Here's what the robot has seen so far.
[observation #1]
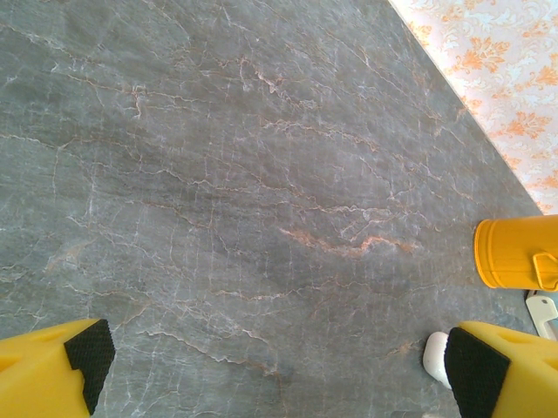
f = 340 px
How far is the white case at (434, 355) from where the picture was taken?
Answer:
About 13.3 in.
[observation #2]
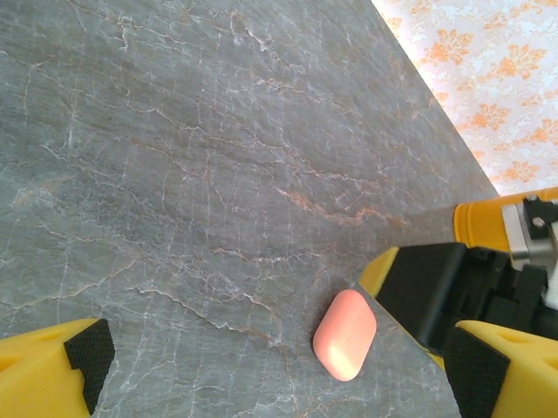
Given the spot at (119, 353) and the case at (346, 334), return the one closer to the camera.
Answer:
The spot at (119, 353).
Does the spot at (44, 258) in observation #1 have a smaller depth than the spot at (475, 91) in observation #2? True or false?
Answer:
True.
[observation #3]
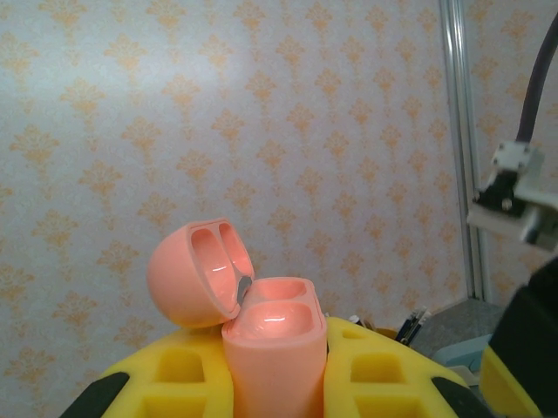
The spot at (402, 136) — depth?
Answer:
About 29.7 in.
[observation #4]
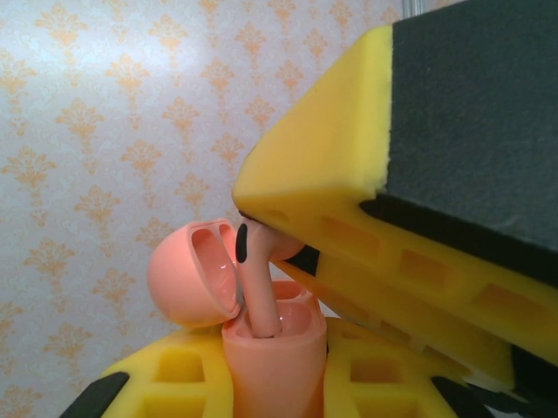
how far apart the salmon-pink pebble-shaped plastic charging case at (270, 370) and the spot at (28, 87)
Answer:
About 21.1 in.
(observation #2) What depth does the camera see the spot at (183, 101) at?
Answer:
About 8.2 in.
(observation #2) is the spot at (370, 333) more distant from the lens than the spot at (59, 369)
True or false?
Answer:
True.
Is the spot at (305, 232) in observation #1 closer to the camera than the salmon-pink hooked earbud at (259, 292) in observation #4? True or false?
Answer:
False.
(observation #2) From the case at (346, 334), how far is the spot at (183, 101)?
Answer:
About 7.4 in.
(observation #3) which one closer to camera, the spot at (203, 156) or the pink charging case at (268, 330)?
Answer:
The pink charging case at (268, 330).
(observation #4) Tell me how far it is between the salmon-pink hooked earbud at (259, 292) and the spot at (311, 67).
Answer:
About 26.5 in.
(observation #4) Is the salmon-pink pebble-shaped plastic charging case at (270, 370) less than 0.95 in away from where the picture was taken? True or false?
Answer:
False.
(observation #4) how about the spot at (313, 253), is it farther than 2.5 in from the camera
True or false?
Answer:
True.
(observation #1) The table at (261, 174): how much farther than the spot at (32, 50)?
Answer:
About 3.0 in.
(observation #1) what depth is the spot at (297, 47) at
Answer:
About 11.9 in.
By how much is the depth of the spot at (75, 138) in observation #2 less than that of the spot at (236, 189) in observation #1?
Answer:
3.3 in.
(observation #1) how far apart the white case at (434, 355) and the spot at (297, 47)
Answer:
About 12.7 in.
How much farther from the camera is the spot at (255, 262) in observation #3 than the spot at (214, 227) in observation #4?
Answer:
21.2 in.
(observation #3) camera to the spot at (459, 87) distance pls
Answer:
About 30.7 in.
